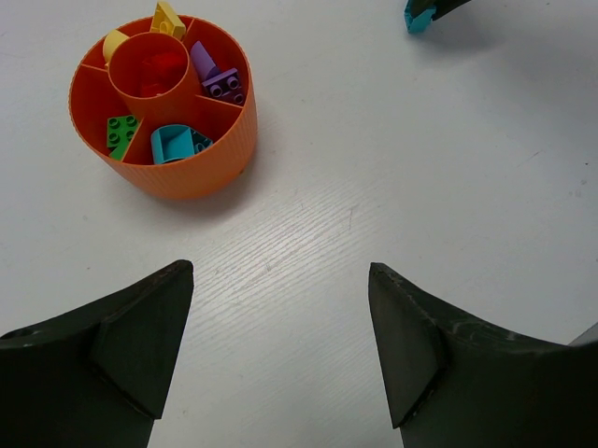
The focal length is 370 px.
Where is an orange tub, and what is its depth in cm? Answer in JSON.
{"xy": [103, 93], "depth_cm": 33.0}
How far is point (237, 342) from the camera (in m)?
0.33
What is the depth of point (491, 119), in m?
0.39
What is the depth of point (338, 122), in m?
0.39
